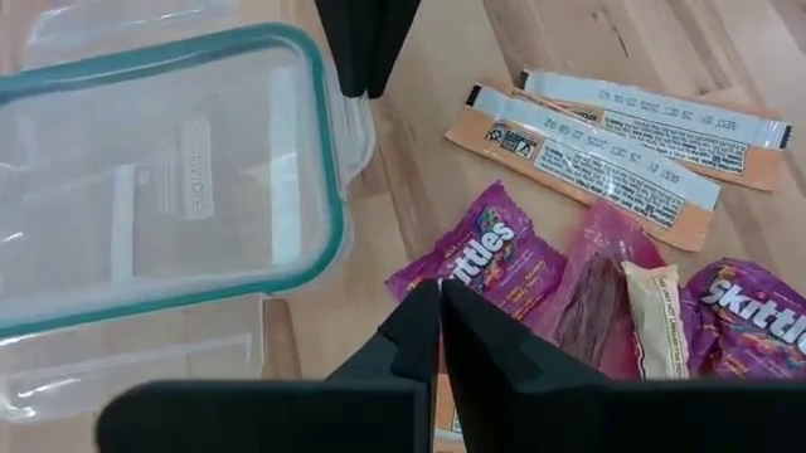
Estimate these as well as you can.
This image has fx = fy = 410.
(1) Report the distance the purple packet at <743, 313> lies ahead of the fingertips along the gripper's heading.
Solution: It's 0.066 meters.
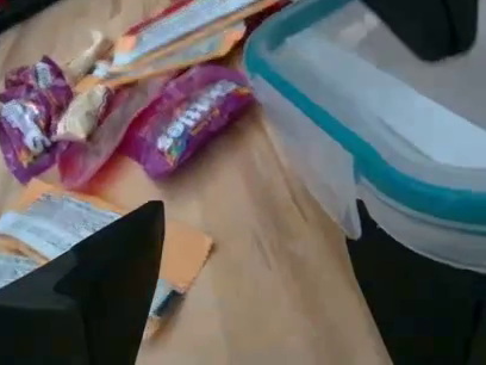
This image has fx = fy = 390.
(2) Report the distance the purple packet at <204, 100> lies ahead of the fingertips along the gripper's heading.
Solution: It's 0.128 meters.
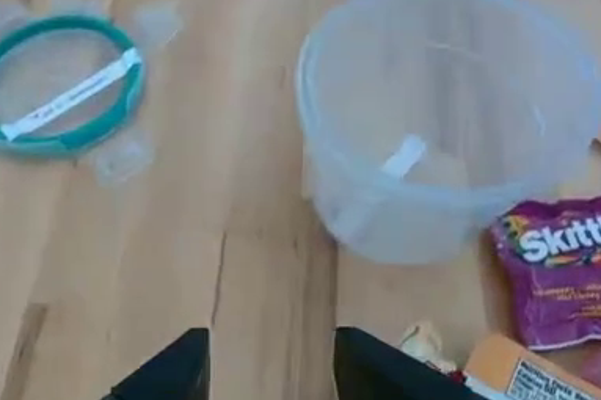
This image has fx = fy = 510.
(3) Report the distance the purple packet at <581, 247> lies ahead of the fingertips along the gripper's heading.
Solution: It's 0.132 meters.
